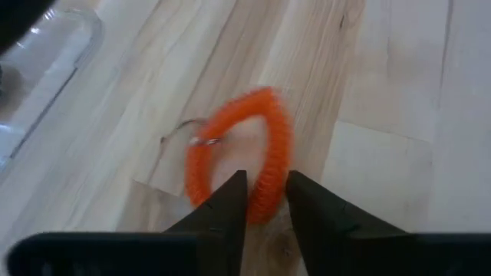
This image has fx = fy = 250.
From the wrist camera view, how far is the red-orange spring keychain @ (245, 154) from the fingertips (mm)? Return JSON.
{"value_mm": 20}
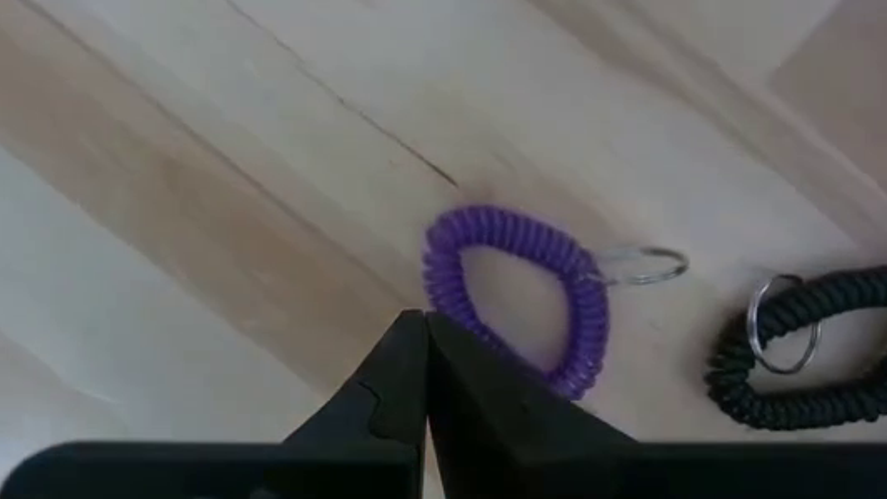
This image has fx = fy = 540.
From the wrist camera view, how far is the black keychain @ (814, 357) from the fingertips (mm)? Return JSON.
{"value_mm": 110}
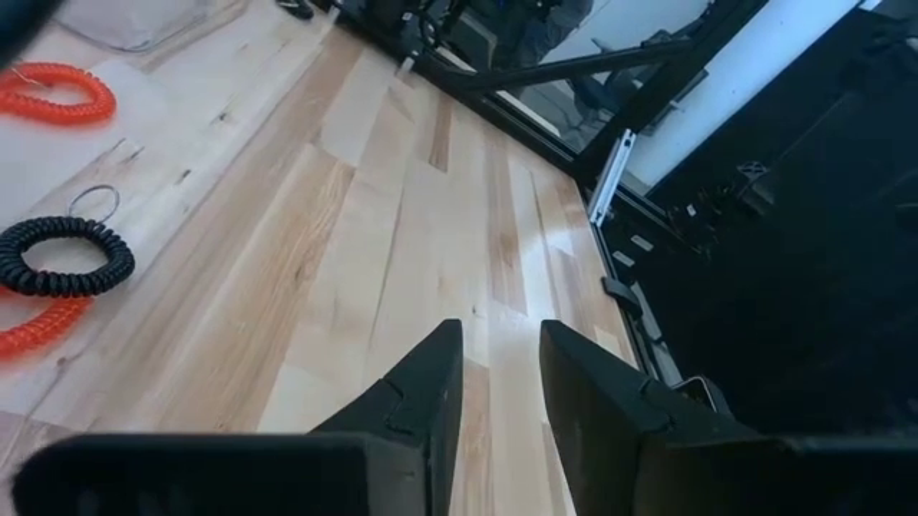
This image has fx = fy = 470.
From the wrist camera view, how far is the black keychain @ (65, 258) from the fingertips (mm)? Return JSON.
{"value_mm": 214}
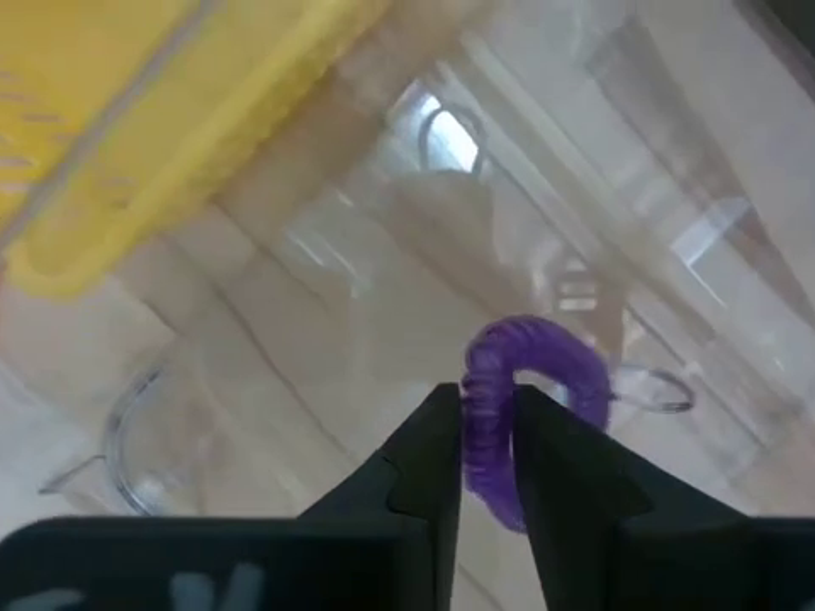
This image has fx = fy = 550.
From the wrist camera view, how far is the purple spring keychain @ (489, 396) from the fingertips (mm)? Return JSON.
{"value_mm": 3}
